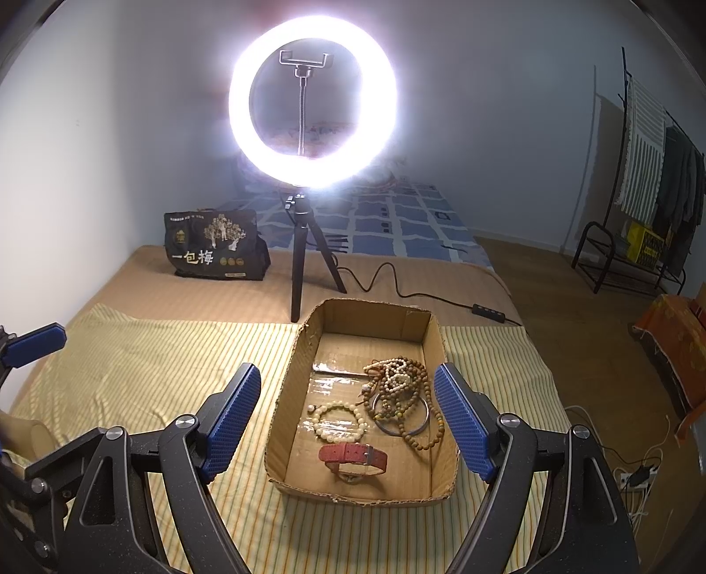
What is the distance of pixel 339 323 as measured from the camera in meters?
0.40

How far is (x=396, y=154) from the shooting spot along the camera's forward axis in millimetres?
1015

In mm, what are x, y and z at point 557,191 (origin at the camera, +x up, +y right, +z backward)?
(699, 1447, -1354)

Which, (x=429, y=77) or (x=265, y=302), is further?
(x=429, y=77)

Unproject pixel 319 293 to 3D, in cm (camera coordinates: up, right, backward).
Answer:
(0.0, -5.2, -51.1)

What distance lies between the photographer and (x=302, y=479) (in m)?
0.23

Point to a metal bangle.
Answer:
(426, 421)

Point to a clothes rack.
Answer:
(624, 126)

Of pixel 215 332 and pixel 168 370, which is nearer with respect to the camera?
pixel 168 370

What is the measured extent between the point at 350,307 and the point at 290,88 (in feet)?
4.41

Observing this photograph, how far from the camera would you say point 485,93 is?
1.13 metres

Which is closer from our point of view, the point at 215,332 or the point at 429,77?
the point at 215,332

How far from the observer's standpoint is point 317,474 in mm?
234

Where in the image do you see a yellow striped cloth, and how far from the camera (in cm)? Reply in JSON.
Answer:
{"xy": [155, 375], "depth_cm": 31.9}

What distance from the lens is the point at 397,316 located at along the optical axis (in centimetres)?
38.3

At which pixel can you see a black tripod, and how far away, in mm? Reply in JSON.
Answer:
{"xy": [298, 265], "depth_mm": 431}

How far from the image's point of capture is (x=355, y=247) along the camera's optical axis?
2.305 feet

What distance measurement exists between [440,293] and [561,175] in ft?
5.50

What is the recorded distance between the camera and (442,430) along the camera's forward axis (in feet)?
0.81

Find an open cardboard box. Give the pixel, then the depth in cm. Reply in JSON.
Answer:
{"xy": [305, 353], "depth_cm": 33.3}

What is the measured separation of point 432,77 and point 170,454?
1766 millimetres

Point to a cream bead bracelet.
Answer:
(340, 420)

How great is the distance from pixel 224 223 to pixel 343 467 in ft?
1.51
